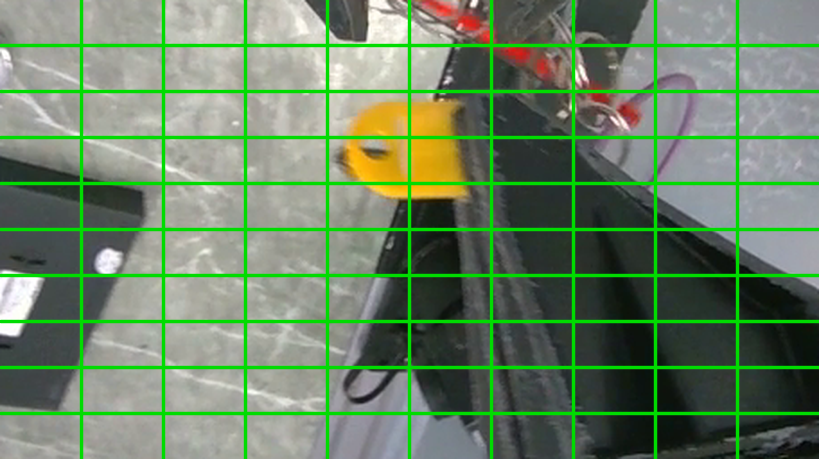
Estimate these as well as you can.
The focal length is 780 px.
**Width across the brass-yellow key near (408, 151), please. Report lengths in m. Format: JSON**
{"result_m": 0.025}

